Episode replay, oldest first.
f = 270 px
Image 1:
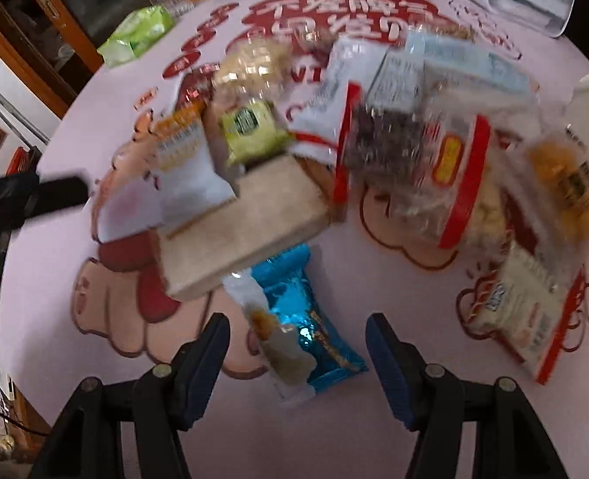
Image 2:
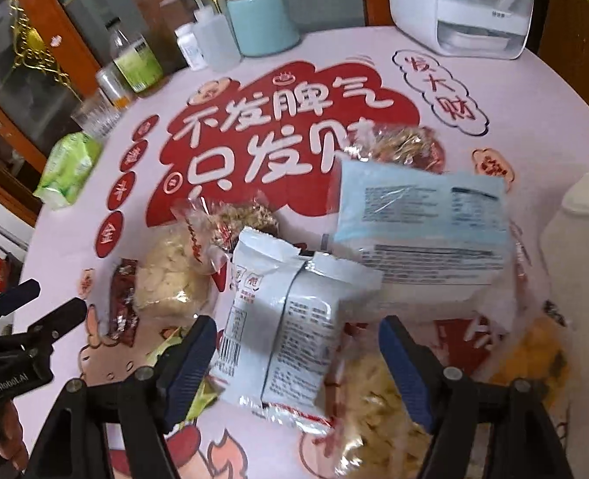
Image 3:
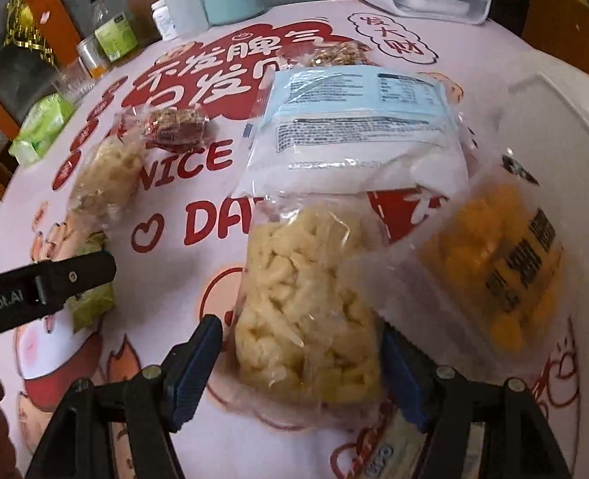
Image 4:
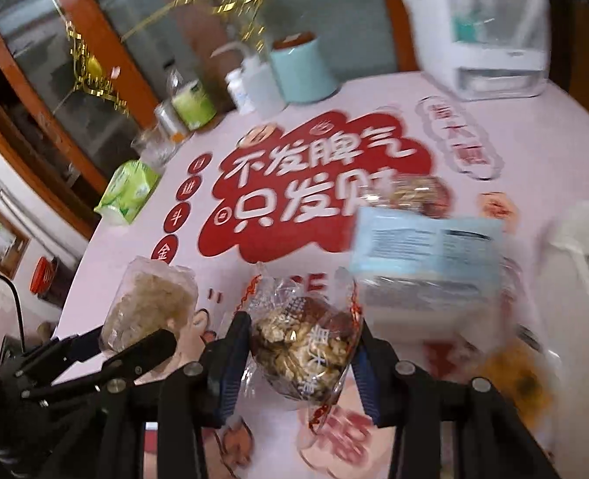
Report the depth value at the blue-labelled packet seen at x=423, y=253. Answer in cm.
The estimated depth of the blue-labelled packet seen at x=423, y=253 from the camera is 20.5 cm.
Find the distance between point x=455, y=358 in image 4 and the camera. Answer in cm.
The range from the camera to point x=455, y=358 in image 4 is 17.2 cm.
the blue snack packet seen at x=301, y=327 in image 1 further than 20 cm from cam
no
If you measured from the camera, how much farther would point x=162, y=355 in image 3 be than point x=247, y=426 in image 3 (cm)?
Taking point x=247, y=426 in image 3 as the reference, point x=162, y=355 in image 3 is farther away by 2.1 cm.
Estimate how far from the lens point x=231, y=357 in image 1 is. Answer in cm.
Looking through the camera, point x=231, y=357 in image 1 is about 14.6 cm away.
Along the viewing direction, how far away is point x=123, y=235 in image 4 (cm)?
Relative to the camera, point x=123, y=235 in image 4 sits at a depth of 44.0 cm.
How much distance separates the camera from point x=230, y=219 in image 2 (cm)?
Point x=230, y=219 in image 2 sits 19.4 cm from the camera.
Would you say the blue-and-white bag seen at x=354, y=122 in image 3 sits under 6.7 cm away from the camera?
no
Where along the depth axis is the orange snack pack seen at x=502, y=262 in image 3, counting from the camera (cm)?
The orange snack pack seen at x=502, y=262 in image 3 sits 8.3 cm from the camera.
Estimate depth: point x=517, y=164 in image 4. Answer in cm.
The distance between the lens and point x=517, y=164 in image 4 is 25.0 cm.
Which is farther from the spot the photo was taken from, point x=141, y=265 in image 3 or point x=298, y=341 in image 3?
As for point x=141, y=265 in image 3 and point x=298, y=341 in image 3, the farther away is point x=141, y=265 in image 3.
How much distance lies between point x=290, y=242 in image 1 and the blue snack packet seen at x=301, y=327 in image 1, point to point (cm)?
The distance separating point x=290, y=242 in image 1 and the blue snack packet seen at x=301, y=327 in image 1 is roughly 5.2 cm.
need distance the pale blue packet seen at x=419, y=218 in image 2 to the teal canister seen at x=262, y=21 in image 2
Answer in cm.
distance from the pale blue packet seen at x=419, y=218 in image 2 to the teal canister seen at x=262, y=21 in image 2 is roughly 40.1 cm
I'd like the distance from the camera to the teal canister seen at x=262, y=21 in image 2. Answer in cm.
Measured from the camera, the teal canister seen at x=262, y=21 in image 2 is 32.7 cm away.
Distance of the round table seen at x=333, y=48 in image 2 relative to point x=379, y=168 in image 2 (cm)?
The vector from point x=379, y=168 in image 2 to the round table seen at x=333, y=48 in image 2 has a length of 31.3 cm.
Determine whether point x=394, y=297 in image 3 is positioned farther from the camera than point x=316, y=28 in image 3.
no
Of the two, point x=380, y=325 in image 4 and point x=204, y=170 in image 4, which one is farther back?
For point x=380, y=325 in image 4 versus point x=204, y=170 in image 4, the deeper object is point x=204, y=170 in image 4.
